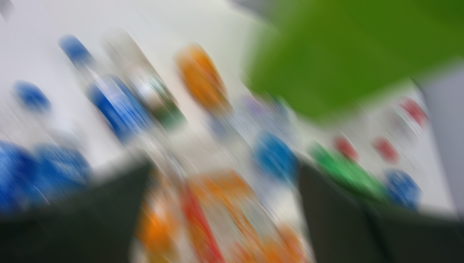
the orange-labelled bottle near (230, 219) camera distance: 311 mm
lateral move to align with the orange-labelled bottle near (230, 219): 4 mm to the right
